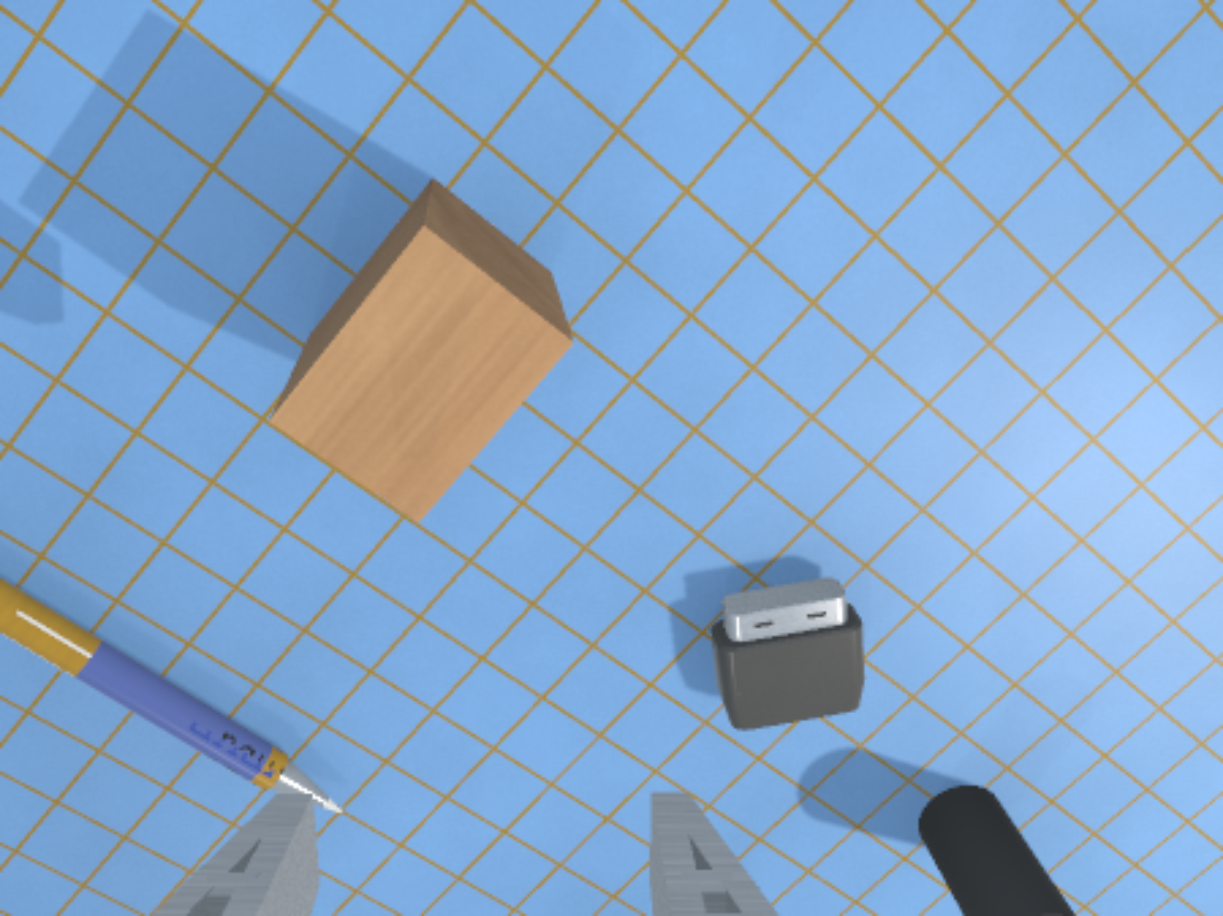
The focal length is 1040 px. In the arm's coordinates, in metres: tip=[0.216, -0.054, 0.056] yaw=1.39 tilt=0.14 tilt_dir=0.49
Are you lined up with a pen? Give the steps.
Pen: at (80, 653)
Going straight down, the gripper lands at: (476, 517)
Error right in the picture ≈ -0.074 m
Error up in the picture ≈ -0.021 m
Picture right, in the arm's axes = (cos(yaw), sin(yaw)) = (cos(1.39), sin(1.39)) = (0.180, 0.984)
Picture up, in the arm's axes = (-sin(yaw), cos(yaw)) = (-0.984, 0.180)
Move = error right × picture right + error up × picture up = -0.074 × (0.180, 0.984) + (-0.021) × (-0.984, 0.180) = (0.007, -0.077) m
Goal = tip + move = (0.216, -0.054) + (0.007, -0.077) = (0.223, -0.131) m
Length of the move = √(0.007² + (-0.077)²) = 0.077 m
Lined up (within 0.02 m)? 0.077 ≥ 0.02, so no
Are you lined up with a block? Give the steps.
Block: at (425, 354)
Going straight down, the gripper lands at: (476, 517)
Error right in the picture ≈ -0.006 m
Error up in the picture ≈ 0.046 m
Picture right, in the arm's axes = (cos(yaw), sin(yaw)) = (cos(1.39), sin(1.39)) = (0.180, 0.984)
Picture up, in the arm's axes = (-sin(yaw), cos(yaw)) = (-0.984, 0.180)
Move = error right × picture right + error up × picture up = -0.006 × (0.180, 0.984) + 0.046 × (-0.984, 0.180) = (-0.046, 0.002) m
Goal = tip + move = (0.216, -0.054) + (-0.046, 0.002) = (0.170, -0.052) m
Length of the move = √((-0.046)² + 0.002²) = 0.046 m
Lined up (within 0.02 m)? 0.046 ≥ 0.02, so no
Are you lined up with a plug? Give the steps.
Plug: at (789, 653)
Going straight down, the gripper lands at: (476, 517)
Error right in the picture ≈ 0.059 m
Error up in the picture ≈ -0.026 m
Picture right, in the arm's axes = (cos(yaw), sin(yaw)) = (cos(1.39), sin(1.39)) = (0.180, 0.984)
Picture up, in the arm's axes = (-sin(yaw), cos(yaw)) = (-0.984, 0.180)
Move = error right × picture right + error up × picture up = 0.059 × (0.180, 0.984) + (-0.026) × (-0.984, 0.180) = (0.036, 0.053) m
Goal = tip + move = (0.216, -0.054) + (0.036, 0.053) = (0.252, -0.001) m
Length of the move = √(0.036² + 0.053²) = 0.064 m
Lined up (within 0.02 m)? 0.064 ≥ 0.02, so no
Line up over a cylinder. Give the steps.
Cylinder: at (987, 857)
Going straight down, the gripper lands at: (476, 517)
Error right in the picture ≈ 0.100 m
Error up in the picture ≈ -0.071 m
Picture right, in the arm's axes = (cos(yaw), sin(yaw)) = (cos(1.39), sin(1.39)) = (0.180, 0.984)
Picture up, in the arm's axes = (-sin(yaw), cos(yaw)) = (-0.984, 0.180)
Move = error right × picture right + error up × picture up = 0.100 × (0.180, 0.984) + (-0.071) × (-0.984, 0.180) = (0.088, 0.086) m
Goal = tip + move = (0.216, -0.054) + (0.088, 0.086) = (0.304, 0.032) m
Length of the move = √(0.088² + 0.086²) = 0.123 m
Lined up before the move (within 0.02 m)? 0.123 ≥ 0.02, so no
